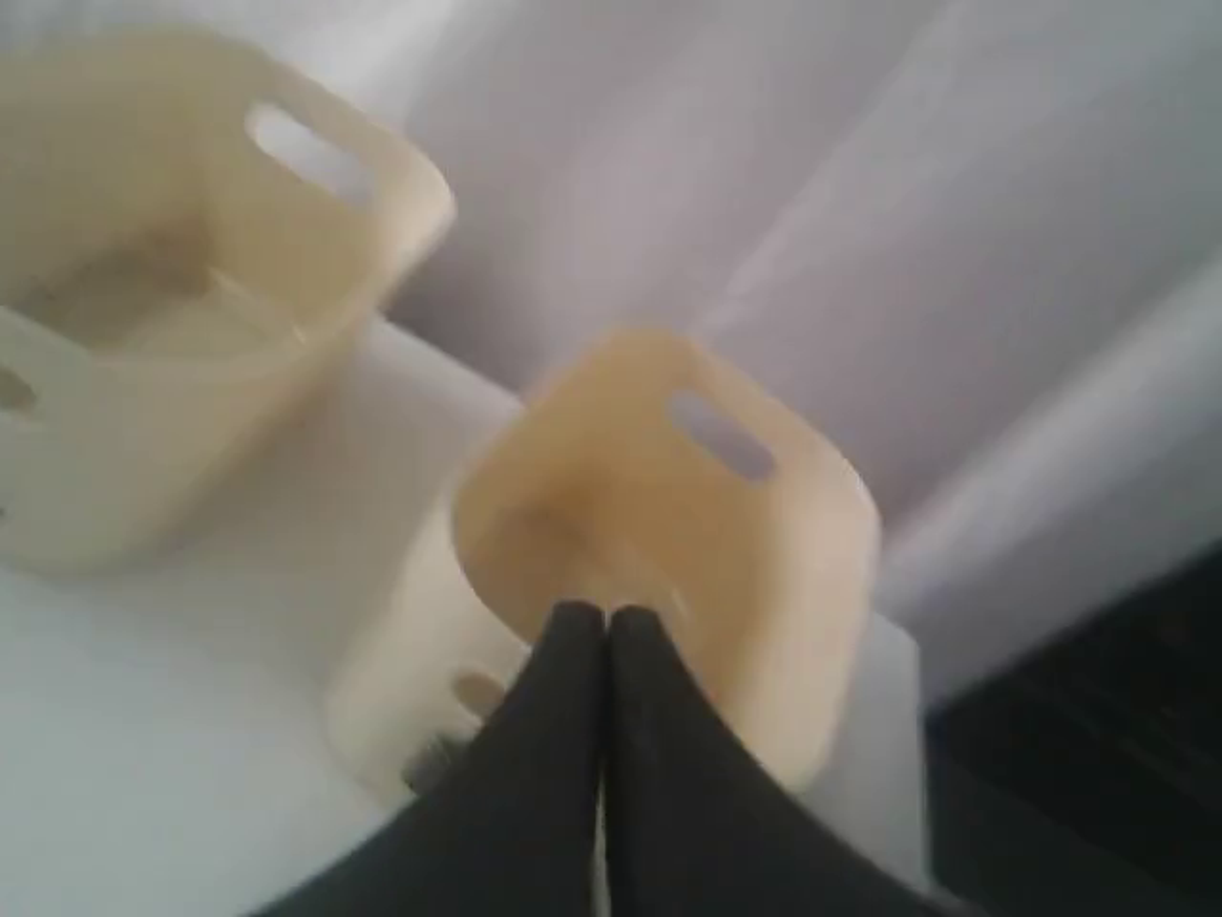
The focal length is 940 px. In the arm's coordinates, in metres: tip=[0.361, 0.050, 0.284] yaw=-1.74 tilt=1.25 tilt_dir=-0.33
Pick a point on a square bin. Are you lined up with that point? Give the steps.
Square bin: pixel (802, 572)
Where the gripper would land if it went straight down: below the image
Offset right in the image ~ 0.217 m
Offset up in the image ~ 0.247 m
Image right, in the arm's axes = (cos(yaw), sin(yaw)) = (cos(-1.74), sin(-1.74)) = (-0.168, -0.986)
Image up, in the arm's axes = (-sin(yaw), cos(yaw)) = (0.986, -0.168)
Move = offset right * image right + offset up * image up = 0.217 * (-0.168, -0.986) + 0.247 * (0.986, -0.168) = (0.207, -0.255) m
New position = tip + move = (0.361, 0.050) + (0.207, -0.255) = (0.568, -0.205) m
Length of the move = sqrt(0.207**2 + (-0.255)**2) = 0.328 m
Lined up (within 0.02 m)? 0.328 >= 0.02, so no
